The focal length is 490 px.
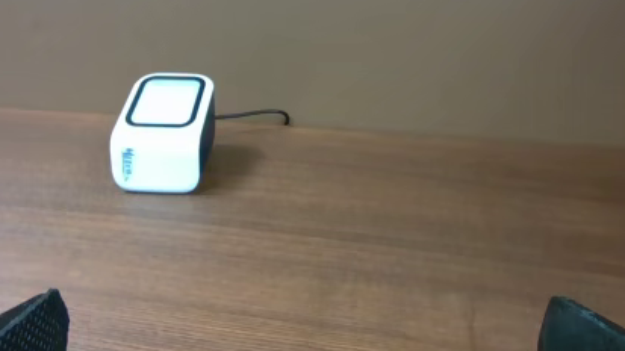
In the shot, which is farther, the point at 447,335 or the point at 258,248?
the point at 258,248

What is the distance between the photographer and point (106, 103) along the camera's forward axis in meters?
0.675

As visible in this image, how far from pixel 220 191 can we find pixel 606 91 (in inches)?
18.35

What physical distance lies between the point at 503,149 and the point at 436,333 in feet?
1.094

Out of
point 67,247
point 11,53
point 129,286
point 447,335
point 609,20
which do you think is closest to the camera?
point 447,335

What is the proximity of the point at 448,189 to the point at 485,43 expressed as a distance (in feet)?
0.617

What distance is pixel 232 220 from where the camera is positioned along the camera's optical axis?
0.460 meters

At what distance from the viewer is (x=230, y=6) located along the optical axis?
58.7cm

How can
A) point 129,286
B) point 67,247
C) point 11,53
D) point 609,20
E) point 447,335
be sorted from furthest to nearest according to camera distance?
point 11,53 > point 609,20 > point 67,247 > point 129,286 > point 447,335

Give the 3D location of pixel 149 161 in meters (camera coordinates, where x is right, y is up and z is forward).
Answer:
(-0.160, 0.014, 0.478)

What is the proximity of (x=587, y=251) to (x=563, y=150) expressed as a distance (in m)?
0.213

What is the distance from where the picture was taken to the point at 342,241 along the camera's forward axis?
0.437m

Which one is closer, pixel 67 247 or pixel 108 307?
pixel 108 307

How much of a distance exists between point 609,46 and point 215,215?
47.9 cm

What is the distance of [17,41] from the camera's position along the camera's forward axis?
64.7 centimetres

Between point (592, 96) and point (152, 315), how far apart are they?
0.543 meters

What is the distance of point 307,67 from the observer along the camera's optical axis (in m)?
0.613

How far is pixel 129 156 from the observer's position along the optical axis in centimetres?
47.9

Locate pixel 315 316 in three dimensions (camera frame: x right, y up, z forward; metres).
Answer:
(0.002, -0.100, 0.358)

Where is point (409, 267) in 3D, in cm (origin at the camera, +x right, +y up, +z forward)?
(7.9, -7.4, 41.0)

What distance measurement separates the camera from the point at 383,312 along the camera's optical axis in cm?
36.4

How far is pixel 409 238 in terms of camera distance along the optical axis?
44.4 cm

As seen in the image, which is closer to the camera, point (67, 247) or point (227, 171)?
point (67, 247)
